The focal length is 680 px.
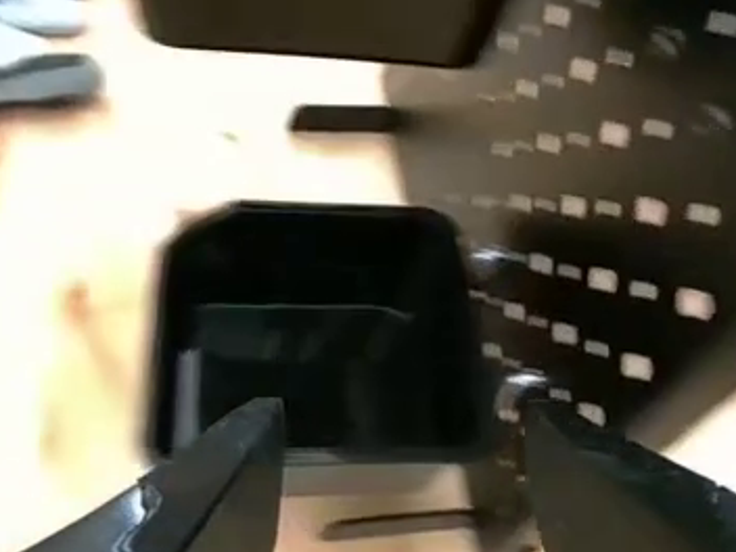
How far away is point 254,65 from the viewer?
469 millimetres

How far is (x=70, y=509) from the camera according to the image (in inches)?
10.74

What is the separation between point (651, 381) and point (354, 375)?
0.473 ft

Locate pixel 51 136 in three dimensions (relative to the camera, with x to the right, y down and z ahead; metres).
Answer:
(-0.194, -0.085, 0.408)

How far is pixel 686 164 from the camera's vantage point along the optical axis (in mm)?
148

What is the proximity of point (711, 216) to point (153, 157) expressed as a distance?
337 mm

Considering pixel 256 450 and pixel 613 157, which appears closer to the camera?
pixel 256 450

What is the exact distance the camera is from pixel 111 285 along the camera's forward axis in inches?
13.61

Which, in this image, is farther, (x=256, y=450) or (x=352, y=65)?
(x=352, y=65)

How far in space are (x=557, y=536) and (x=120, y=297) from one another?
0.293m

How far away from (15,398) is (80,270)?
7.7 centimetres

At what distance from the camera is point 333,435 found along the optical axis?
272mm

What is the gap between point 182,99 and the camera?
0.441 meters

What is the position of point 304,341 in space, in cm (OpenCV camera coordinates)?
(-2.8, 2.8, 28.7)

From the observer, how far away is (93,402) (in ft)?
0.997

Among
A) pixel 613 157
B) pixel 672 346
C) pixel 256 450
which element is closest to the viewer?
pixel 256 450

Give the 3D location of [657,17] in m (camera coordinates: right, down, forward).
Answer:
(0.066, -0.059, 0.158)

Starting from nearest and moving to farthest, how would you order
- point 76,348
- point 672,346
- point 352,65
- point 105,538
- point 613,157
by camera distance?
point 105,538, point 672,346, point 613,157, point 76,348, point 352,65

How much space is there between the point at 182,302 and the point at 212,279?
0.016m

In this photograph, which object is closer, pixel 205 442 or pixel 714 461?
pixel 205 442

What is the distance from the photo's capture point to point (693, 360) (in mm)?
147

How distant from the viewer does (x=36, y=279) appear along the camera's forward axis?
1.123 feet

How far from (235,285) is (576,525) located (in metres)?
0.208
